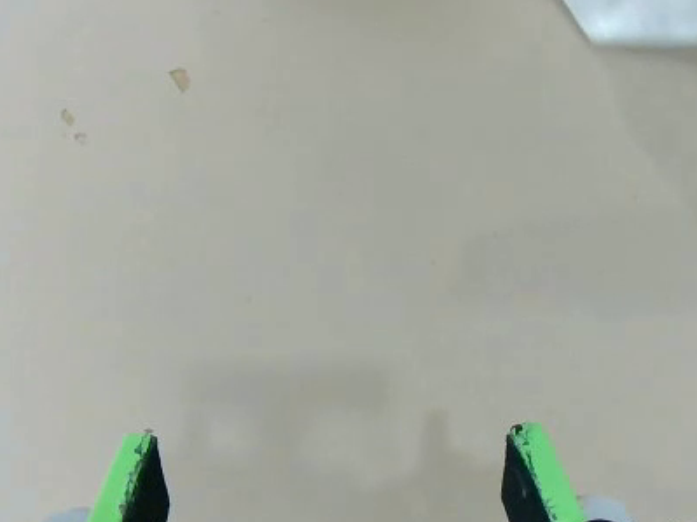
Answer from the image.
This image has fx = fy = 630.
> what is distance of the point at [641, 460] to the camera
(in mm) Answer in JSON.
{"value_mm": 235}
> Checking: how far is the point at [317, 297] from my camera right now (mm)? Answer in JSON.
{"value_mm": 262}
> The point at [617, 421] is how far from the point at [317, 297] (mm)? Answer in JSON.
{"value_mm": 136}
> Quick one: depth of the point at [617, 421] (mm)? Answer in JSON.
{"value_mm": 239}
> I want to know how far the point at [103, 447] is from the point at [641, 460]. (in mm) Answer in JSON.
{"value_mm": 235}
> How far is the point at [103, 447] from where the picture was taken (mm)? Answer in JSON.
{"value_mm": 263}
> distance from camera to the point at [306, 292] (mm)? Answer in JSON.
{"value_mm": 262}
> What is the distance between the camera and the point at [126, 81] (mm)? Answer in JSON.
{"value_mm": 286}
